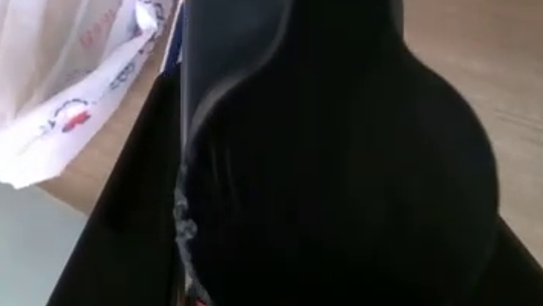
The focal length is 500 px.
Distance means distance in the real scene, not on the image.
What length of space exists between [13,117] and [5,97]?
0.087ft

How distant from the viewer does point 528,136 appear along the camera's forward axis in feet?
1.300

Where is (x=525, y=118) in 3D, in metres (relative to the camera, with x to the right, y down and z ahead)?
(0.192, -0.027, 0.399)

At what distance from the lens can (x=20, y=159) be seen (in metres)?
0.453

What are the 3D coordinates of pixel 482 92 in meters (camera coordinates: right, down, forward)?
(0.167, -0.049, 0.411)

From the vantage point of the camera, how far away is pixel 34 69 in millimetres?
526

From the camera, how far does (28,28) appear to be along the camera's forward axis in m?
0.520

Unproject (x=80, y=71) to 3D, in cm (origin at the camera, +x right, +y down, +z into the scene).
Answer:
(-20.8, -8.9, 52.2)

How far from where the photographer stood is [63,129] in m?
0.458

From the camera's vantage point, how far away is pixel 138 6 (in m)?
0.460

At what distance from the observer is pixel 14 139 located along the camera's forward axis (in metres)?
0.432

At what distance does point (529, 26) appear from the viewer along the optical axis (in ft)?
1.341

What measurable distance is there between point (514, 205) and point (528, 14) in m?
0.153

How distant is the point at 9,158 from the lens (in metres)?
0.448
